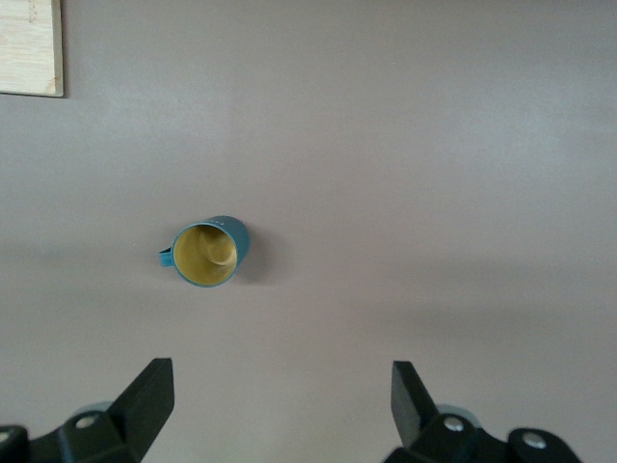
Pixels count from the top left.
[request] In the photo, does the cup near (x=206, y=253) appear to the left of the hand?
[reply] yes
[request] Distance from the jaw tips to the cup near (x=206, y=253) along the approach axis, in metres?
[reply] 0.377 m
